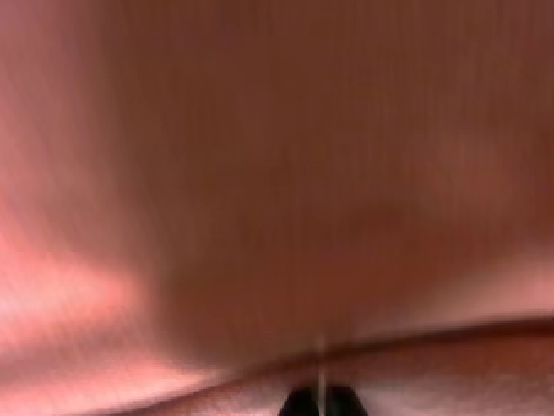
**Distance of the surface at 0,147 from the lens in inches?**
3.3

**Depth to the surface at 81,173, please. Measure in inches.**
3.3

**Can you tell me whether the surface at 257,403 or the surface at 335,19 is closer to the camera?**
surface at 335,19

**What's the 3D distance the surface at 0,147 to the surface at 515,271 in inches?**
3.1

